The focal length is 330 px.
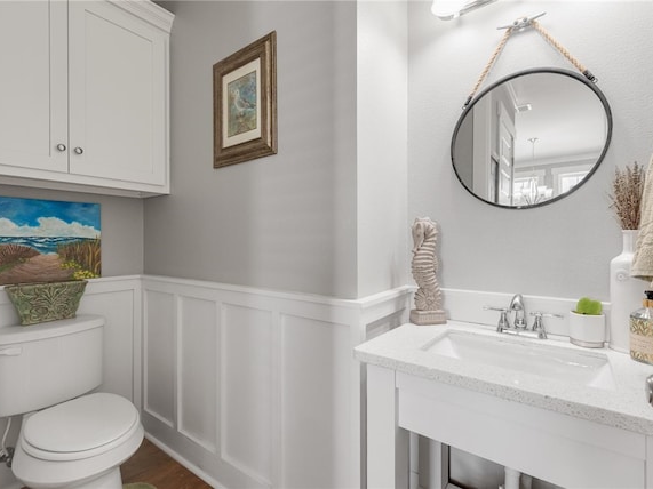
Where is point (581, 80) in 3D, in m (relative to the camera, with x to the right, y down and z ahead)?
(0.82, -0.53, 1.05)

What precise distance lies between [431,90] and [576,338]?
103 cm

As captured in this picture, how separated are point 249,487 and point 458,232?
1376 mm

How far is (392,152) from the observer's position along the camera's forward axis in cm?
131

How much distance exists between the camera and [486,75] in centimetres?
122

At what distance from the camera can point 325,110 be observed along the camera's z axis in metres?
1.19

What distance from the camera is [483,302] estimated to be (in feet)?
4.01

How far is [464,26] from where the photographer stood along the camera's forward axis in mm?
1259

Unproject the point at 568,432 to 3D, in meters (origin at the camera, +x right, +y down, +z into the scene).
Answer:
(0.52, 0.40, 0.70)

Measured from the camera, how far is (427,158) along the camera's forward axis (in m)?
1.36

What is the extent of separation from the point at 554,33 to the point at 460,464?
1587 mm

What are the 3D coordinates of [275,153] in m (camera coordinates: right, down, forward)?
(-0.21, -0.37, 1.35)

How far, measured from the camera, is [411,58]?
139 cm

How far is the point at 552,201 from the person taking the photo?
1096mm

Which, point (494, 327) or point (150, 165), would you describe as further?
point (150, 165)

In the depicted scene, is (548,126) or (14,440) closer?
(548,126)

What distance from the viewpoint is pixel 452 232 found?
1.30 meters

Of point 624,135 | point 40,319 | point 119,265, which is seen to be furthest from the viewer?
point 119,265

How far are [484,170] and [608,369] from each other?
2.36ft

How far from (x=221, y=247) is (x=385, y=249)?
2.59 ft

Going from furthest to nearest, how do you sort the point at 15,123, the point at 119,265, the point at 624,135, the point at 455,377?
the point at 119,265
the point at 15,123
the point at 624,135
the point at 455,377

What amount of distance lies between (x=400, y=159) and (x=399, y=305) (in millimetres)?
597

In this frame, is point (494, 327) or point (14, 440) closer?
point (494, 327)
